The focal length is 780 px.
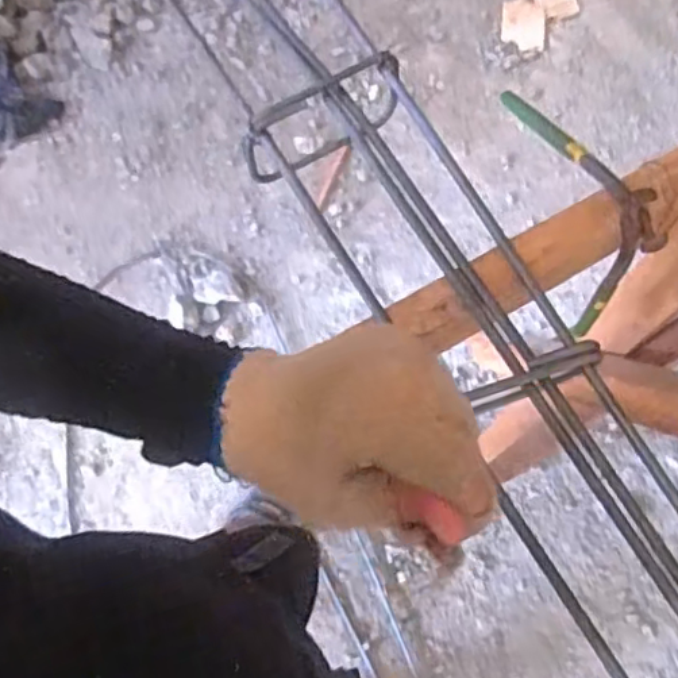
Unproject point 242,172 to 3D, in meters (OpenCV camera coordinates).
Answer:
(-0.207, -0.362, 1.761)

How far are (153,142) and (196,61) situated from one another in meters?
0.244

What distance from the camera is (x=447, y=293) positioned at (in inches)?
21.98

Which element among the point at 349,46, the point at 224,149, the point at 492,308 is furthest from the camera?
the point at 349,46

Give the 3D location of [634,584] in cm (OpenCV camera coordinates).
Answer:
(53.4, 44.4, 136.0)

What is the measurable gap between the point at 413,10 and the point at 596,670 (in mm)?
1607

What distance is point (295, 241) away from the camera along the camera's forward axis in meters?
1.717

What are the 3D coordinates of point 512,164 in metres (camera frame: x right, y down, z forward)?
(0.401, -0.399, 1.799)

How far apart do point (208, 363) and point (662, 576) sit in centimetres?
31.7

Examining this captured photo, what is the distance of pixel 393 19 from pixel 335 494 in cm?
190.7

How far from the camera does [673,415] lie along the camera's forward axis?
0.715 m

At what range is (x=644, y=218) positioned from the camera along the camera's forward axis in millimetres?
554

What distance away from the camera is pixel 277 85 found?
1967 millimetres

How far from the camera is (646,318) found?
0.752 metres

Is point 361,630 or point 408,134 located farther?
point 408,134

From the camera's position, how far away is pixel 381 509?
0.320 m

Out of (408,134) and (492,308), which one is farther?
(408,134)

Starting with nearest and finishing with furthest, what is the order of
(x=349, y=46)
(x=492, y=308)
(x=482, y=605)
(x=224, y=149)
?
(x=492, y=308) < (x=482, y=605) < (x=224, y=149) < (x=349, y=46)

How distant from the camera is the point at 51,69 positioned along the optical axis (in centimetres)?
193.3

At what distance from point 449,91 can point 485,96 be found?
0.298 feet

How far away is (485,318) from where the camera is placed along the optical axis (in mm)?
545

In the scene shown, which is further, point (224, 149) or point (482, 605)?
point (224, 149)

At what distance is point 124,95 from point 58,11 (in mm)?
303
